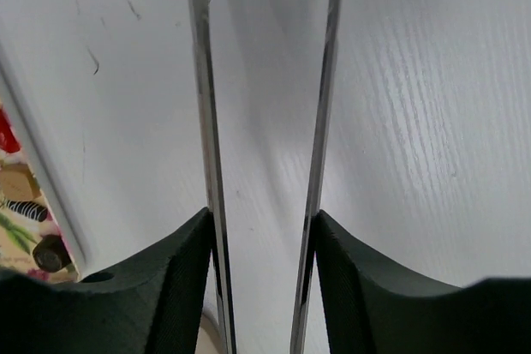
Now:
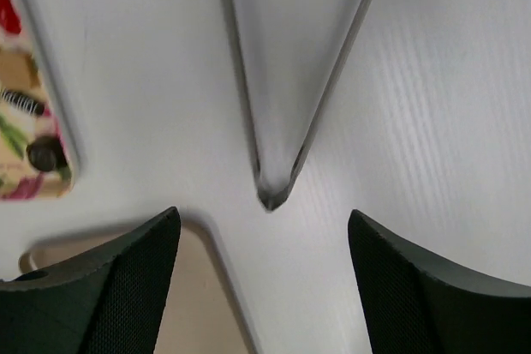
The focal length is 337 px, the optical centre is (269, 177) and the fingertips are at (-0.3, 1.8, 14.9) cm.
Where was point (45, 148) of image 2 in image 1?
[50, 251]
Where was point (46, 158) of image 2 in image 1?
[52, 261]
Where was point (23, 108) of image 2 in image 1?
[27, 214]
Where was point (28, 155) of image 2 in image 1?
[34, 257]
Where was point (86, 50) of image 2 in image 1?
[85, 162]
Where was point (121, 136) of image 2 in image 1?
[122, 236]
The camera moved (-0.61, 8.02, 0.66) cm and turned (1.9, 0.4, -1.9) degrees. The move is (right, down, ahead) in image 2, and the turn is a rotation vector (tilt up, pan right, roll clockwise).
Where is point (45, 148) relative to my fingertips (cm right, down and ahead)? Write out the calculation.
Match in image 1: (50, 251)
Lens distortion: small
With the camera's turn undone = (50, 251) rotated by (-1.9, -0.4, 1.9) degrees = (42, 256)
Parallax in y = 256 - 148 = 108 px
Pixels from centre = 256 - 177 = 79 px
Depth = (focal length × move down - pixels from centre × move ahead) / parallax = (337 × 8.02 - 79 × 0.66) / 108 = (2702.74 - 52.14) / 108 = 2650.6 / 108 = 24.5 cm
Right of the camera ≈ -16.5 cm
Down from the camera ≈ -2.1 cm
From the fingertips = (right, down, depth) - fingertips = (-16.5, -2.1, 24.5) - (-0.3, 1.8, 14.9) = (-16.2, -3.9, 9.6) cm
Between the fingers? no
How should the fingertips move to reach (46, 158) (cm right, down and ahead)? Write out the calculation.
Match in image 1: (52, 261)
Lens distortion: small
With the camera's turn undone = (52, 261) rotated by (-1.9, -0.4, 1.9) degrees = (44, 266)
Parallax in y = 266 - 158 = 108 px
Pixels from centre = 266 - 177 = 89 px
Depth = (focal length × move down - pixels from centre × move ahead) / parallax = (337 × 8.02 - 89 × 0.66) / 108 = (2702.74 - 58.74) / 108 = 2644 / 108 = 24.5 cm
Right of the camera ≈ -16.5 cm
Down from the camera ≈ -1.4 cm
From the fingertips = (right, down, depth) - fingertips = (-16.5, -1.4, 24.5) - (-0.3, 1.8, 14.9) = (-16.2, -3.2, 9.6) cm
Between the fingers? no
